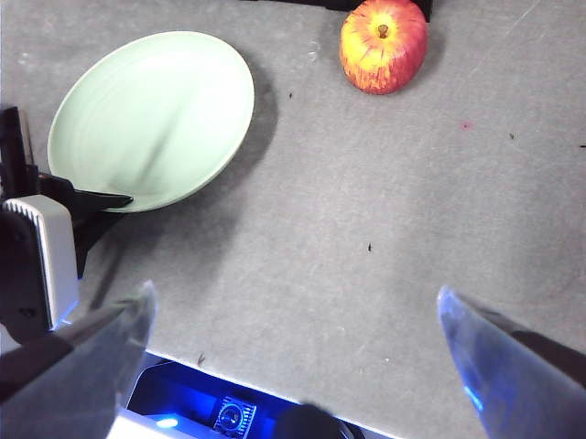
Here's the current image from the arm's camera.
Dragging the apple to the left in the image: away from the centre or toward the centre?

Toward the centre

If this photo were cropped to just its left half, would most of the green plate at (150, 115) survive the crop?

Yes

